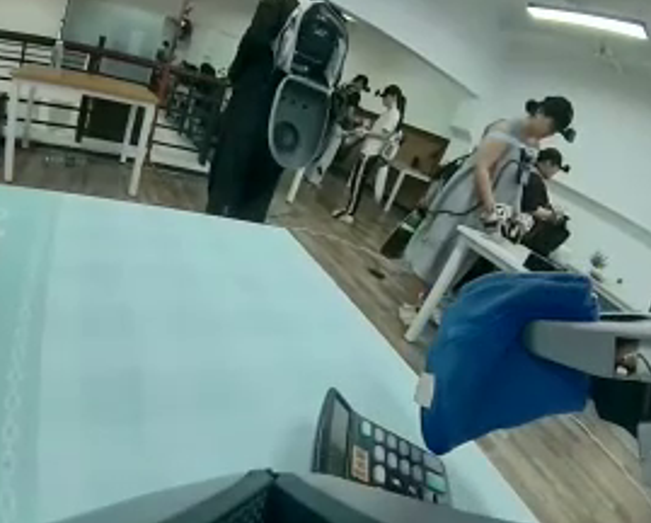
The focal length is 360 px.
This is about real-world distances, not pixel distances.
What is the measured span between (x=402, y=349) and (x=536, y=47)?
180.96 inches

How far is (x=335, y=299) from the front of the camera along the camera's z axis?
0.564 metres

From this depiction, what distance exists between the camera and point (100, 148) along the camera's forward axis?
3.007 m

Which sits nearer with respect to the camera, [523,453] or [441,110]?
[523,453]

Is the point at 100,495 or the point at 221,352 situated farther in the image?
the point at 221,352

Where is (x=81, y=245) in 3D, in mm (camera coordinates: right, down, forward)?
(-314, -25, 409)

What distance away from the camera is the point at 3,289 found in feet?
0.927

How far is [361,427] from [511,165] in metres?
2.116

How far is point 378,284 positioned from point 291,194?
1606mm

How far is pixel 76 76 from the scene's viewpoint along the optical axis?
2193mm

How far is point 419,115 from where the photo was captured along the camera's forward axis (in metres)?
5.537

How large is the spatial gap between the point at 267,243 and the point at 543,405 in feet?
1.662

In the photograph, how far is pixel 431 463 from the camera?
304 mm

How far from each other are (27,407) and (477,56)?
5653 millimetres

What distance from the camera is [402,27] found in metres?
3.868

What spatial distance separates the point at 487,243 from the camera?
6.041 feet

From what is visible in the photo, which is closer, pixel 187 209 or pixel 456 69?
pixel 187 209

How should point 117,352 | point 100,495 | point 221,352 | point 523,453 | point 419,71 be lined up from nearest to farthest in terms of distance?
1. point 100,495
2. point 117,352
3. point 221,352
4. point 523,453
5. point 419,71

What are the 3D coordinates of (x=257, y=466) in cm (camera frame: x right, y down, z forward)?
(-4.9, 15.7, 25.0)

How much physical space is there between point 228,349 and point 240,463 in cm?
13.3

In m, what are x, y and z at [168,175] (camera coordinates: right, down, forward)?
(-1.446, -0.828, 3.176)

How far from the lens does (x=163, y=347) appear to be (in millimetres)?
319

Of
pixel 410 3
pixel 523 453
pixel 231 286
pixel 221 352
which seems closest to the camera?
pixel 221 352
